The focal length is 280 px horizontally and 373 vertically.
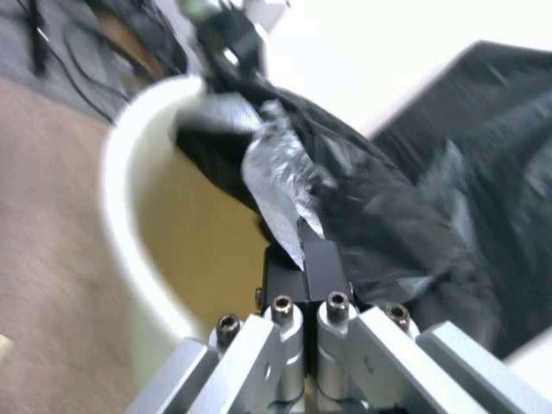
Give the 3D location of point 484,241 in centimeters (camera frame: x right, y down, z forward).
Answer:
(31.3, 3.8, 41.7)

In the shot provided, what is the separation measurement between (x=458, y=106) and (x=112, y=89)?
894 millimetres

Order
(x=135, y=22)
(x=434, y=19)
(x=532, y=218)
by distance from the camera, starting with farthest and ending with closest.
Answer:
(x=135, y=22), (x=434, y=19), (x=532, y=218)

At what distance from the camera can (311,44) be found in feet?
2.35

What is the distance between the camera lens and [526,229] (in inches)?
15.49

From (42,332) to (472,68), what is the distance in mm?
769

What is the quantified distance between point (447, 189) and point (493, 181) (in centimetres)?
6.1

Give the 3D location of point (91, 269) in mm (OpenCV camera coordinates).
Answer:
(-362, 90, 538)

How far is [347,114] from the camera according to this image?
633mm

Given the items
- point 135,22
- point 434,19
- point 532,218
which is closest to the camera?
point 532,218

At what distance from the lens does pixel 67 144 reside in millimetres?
620

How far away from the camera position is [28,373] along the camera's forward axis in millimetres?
397

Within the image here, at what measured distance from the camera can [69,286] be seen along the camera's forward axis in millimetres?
495

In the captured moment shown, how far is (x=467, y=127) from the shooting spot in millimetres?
445

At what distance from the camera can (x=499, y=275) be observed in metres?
0.41

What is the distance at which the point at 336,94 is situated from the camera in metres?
0.66

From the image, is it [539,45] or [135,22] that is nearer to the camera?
[539,45]

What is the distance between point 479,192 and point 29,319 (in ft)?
2.34

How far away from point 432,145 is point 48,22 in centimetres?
98.9

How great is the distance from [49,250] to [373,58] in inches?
27.65

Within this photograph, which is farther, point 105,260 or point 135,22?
point 135,22

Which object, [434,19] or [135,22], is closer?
[434,19]

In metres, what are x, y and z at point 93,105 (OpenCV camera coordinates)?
(-0.494, -0.207, 0.744)
